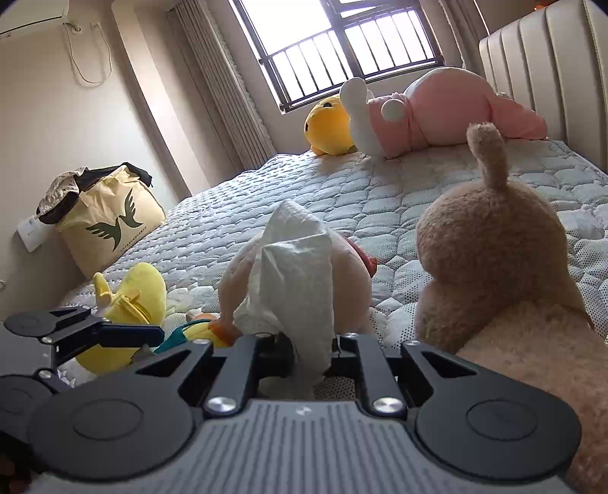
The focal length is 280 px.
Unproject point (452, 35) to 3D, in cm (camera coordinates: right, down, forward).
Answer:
(102.7, -151.3, 129.6)

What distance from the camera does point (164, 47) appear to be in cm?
173.1

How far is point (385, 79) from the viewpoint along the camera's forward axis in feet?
5.701

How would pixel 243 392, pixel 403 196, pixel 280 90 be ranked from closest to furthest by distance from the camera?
pixel 243 392 < pixel 403 196 < pixel 280 90

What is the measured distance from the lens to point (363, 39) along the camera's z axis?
1.643m

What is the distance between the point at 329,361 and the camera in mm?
92

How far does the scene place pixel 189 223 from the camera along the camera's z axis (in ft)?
3.245

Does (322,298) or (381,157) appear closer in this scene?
(322,298)

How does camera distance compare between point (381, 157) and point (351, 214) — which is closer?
point (351, 214)

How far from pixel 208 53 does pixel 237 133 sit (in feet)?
2.709

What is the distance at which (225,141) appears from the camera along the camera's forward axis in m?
2.318

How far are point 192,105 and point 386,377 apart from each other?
8.411 ft

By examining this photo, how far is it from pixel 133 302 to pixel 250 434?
1.242ft

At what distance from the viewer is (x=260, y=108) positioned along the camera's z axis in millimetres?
2164

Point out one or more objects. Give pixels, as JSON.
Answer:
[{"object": "barred window", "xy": [342, 49]}]

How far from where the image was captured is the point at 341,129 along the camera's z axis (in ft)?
2.851

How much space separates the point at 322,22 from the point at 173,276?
7.210 feet

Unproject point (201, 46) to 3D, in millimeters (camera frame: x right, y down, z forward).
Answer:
(-899, -1835, 1869)
